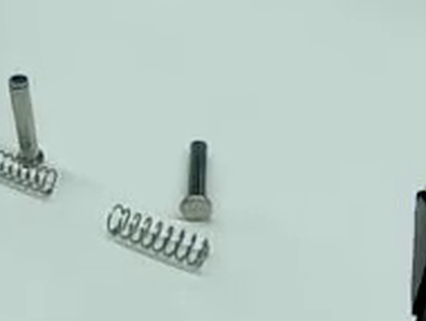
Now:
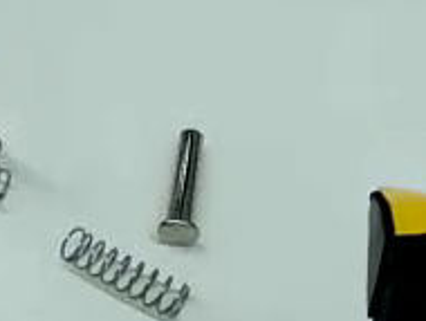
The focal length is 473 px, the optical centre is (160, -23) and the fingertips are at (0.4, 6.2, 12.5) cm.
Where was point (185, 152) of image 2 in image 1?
[195, 155]
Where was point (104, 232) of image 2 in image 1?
[139, 207]
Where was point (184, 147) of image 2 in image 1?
[194, 152]
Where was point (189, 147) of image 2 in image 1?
[198, 152]
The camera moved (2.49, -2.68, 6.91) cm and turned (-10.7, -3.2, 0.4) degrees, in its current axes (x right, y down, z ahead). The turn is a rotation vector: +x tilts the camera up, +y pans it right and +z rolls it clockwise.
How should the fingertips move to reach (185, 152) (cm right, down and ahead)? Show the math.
Same point in image 1: (195, 155)
Lens distortion: significant, but it mostly cancels in the depth
Without the rotation = (195, 155) rotated by (10.7, 3.2, -0.4) degrees = (220, 60)
Parallax in y = 60 - 152 = -92 px
Pixels from centre = 60 - (-23) = 83 px
Depth = (focal length × move down - pixels from centre × move ahead) / parallax = (473 × (-2.68) - 83 × 6.91) / (-92) = (-1267.64 - 573.53) / (-92) = -1841.17 / (-92) = 20.0 cm
Right of the camera ≈ 1.1 cm
Down from the camera ≈ 7.8 cm
From the fingertips = (right, down, depth) - fingertips = (1.1, 7.8, 20.0) - (0.4, 6.2, 12.5) = (0.7, 1.6, 7.5) cm
Between the fingers? no
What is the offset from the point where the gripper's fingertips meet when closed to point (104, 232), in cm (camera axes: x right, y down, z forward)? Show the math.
Same point in image 1: (139, 207)
Lens distortion: significant, but it mostly cancels in the depth
Without the rotation = (139, 207) rotated by (10.7, 3.2, -0.4) degrees = (167, 106)
Parallax in y = 106 - 232 = -126 px
Pixels from centre = 106 - (-23) = 129 px
Depth = (focal length × move down - pixels from centre × move ahead) / parallax = (473 × (-2.68) - 129 × 6.91) / (-126) = (-1267.64 - 891.39) / (-126) = -2159.03 / (-126) = 17.1 cm
Right of the camera ≈ -2.3 cm
Down from the camera ≈ 10.3 cm
From the fingertips = (right, down, depth) - fingertips = (-2.3, 10.3, 17.1) - (0.4, 6.2, 12.5) = (-2.7, 4.1, 4.6) cm
Between the fingers? no
